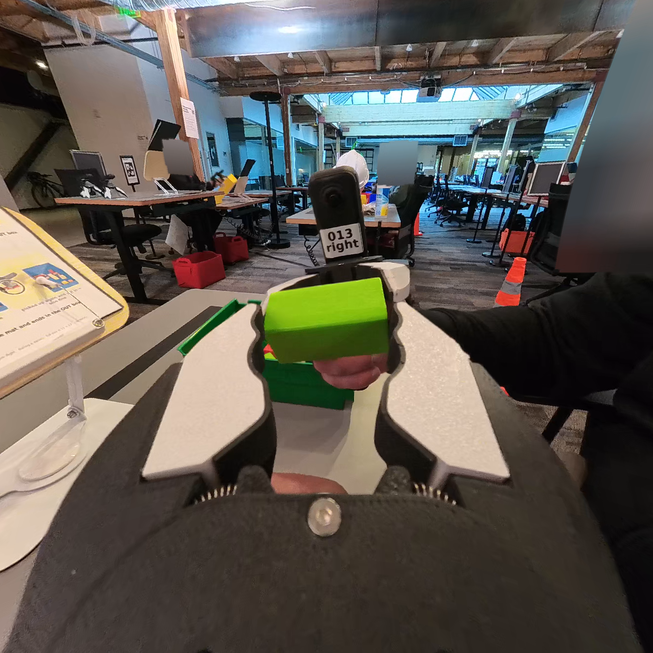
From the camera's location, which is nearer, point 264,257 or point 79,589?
point 79,589

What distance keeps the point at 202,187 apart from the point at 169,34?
6.903 feet

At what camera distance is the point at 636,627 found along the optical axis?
211 millimetres

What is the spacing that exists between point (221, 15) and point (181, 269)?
338.4 cm

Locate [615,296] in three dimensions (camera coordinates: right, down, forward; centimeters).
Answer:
(32.7, -3.4, 31.0)

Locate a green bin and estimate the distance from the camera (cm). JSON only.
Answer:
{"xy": [304, 388], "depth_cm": 45.2}

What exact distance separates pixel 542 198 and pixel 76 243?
6.54m

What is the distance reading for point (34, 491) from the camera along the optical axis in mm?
344

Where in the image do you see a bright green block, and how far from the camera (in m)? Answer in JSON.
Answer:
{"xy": [325, 325], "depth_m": 0.130}

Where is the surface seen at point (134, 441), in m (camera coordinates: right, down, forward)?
(-0.046, 0.027, 0.065)

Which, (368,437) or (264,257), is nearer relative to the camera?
(368,437)

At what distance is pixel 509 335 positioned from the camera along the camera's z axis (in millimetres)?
359

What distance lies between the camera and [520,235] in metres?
3.60

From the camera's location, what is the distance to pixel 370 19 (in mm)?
3178

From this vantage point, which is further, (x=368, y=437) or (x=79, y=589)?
(x=368, y=437)

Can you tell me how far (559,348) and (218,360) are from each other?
0.43 m

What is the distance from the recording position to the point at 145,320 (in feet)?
2.44

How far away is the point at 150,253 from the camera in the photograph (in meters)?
3.92

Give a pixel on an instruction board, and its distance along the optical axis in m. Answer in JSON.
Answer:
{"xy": [53, 300], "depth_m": 0.360}

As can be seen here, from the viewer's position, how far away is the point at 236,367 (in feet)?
0.28
